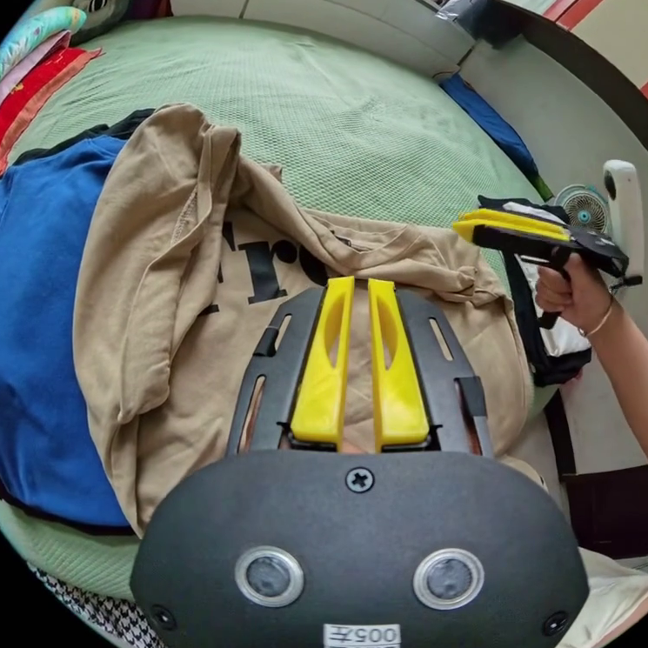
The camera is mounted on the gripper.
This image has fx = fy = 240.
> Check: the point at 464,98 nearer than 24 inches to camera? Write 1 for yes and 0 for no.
0
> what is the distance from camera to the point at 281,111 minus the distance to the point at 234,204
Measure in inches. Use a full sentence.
The difference in camera distance, the point at 281,111 minus the point at 234,204, is 3.4 inches.
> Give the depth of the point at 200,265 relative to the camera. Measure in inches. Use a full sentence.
Looking through the camera, the point at 200,265 is about 7.4 inches away.
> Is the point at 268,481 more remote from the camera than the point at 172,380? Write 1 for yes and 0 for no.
0
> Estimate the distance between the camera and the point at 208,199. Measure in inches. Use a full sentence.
In this image, the depth of the point at 208,199 is roughly 7.3 inches.
